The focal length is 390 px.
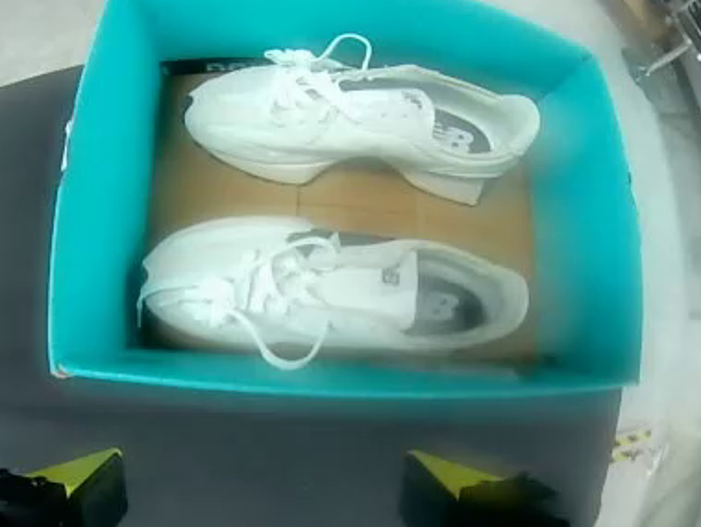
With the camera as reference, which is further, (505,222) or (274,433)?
(505,222)

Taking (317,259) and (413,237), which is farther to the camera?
(413,237)

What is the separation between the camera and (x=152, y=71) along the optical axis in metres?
0.296

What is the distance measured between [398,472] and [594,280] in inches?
10.17

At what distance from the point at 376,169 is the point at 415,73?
0.112m

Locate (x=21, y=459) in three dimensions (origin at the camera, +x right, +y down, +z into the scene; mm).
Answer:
(-335, 198, 259)

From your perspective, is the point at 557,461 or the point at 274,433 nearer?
the point at 274,433

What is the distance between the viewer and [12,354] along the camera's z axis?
27.4 cm

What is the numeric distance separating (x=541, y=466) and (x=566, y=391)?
0.784 feet

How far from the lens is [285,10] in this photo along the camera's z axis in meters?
0.267

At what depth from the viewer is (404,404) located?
0.352 metres

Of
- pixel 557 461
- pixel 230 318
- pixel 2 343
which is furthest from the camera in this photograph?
pixel 557 461

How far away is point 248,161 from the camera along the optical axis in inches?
12.45

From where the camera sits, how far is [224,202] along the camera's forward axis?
1.088 ft

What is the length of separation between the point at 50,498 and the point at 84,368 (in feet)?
0.426

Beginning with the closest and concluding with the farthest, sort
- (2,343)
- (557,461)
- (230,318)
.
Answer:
(230,318), (2,343), (557,461)

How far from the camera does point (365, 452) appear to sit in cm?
33.9

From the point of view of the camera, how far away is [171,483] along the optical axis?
29.6 centimetres

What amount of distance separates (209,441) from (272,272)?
181 mm

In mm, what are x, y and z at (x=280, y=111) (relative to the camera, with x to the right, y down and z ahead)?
(-48, -115, 275)

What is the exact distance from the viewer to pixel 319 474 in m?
0.327

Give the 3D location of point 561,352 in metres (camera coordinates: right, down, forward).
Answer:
(0.207, 0.075, 0.330)

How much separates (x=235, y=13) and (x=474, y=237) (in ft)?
0.971
